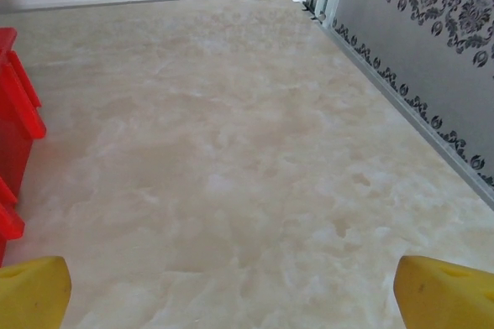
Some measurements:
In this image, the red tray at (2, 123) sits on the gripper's left.
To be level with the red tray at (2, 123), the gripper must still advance 12.8 centimetres.
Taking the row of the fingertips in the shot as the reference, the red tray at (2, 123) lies above it.
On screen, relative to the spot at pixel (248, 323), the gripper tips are higher.
